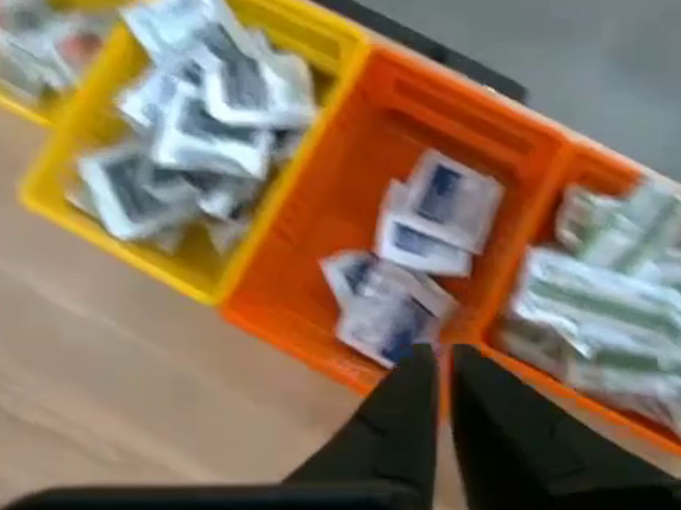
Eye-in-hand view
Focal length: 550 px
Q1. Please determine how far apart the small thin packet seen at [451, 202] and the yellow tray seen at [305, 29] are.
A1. 12 centimetres

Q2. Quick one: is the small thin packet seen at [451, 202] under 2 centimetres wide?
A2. no

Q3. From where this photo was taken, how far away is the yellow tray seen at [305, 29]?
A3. 28 centimetres

